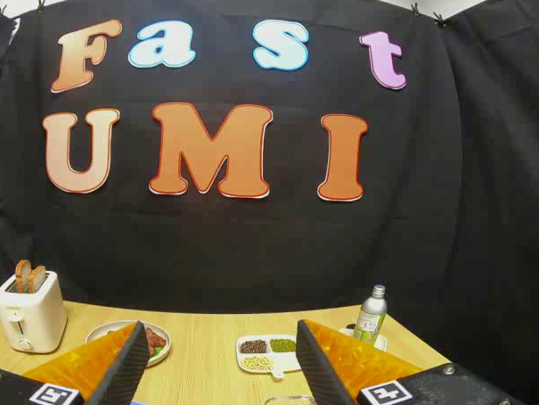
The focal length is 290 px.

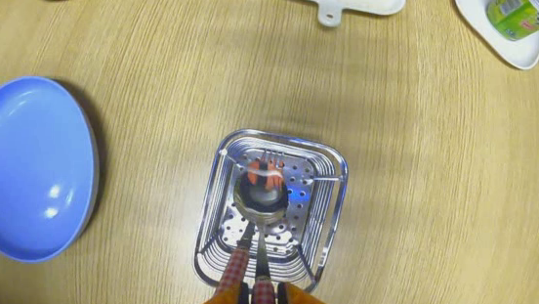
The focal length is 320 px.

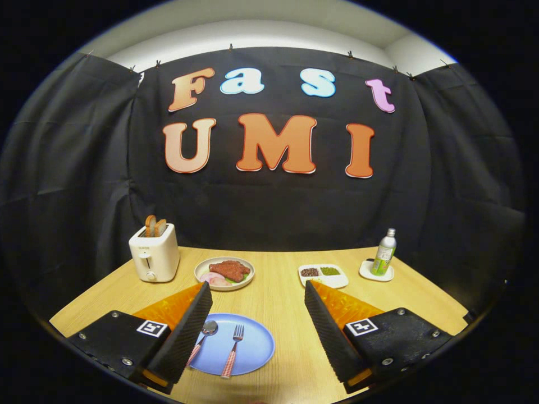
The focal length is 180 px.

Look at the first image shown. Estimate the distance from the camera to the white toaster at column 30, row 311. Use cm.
39.1
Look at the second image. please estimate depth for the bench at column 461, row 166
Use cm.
26.1
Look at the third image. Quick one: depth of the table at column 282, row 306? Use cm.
41.1
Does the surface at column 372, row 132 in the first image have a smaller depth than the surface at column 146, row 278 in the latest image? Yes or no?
No.
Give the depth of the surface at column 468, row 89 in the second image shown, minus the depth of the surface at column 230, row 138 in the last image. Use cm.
-51.8
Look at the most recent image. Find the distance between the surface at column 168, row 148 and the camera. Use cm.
81.4
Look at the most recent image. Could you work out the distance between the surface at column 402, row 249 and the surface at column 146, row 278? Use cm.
126.7
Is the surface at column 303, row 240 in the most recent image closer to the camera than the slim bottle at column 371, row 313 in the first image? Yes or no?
No.
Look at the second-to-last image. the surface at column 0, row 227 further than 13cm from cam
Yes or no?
Yes.
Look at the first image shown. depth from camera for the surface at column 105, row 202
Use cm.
80.6
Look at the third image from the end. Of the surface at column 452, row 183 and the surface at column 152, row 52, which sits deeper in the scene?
surface at column 452, row 183
